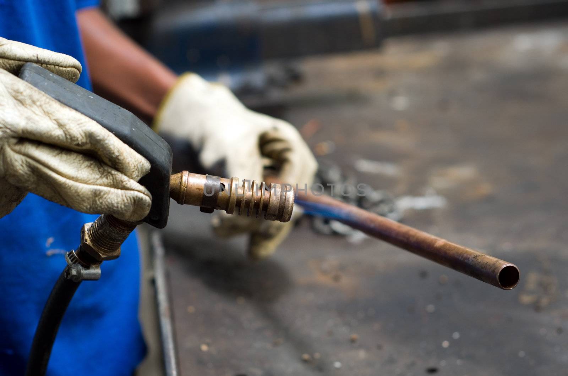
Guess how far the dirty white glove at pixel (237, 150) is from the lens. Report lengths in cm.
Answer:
70.2 centimeters.
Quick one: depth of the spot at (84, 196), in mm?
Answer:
458 millimeters.
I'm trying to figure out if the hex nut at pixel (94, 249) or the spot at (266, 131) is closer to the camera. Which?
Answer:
The hex nut at pixel (94, 249).
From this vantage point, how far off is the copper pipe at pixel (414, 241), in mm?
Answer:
528 millimeters.
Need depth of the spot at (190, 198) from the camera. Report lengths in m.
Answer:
0.496 meters.
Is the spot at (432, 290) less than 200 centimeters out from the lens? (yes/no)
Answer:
Yes.
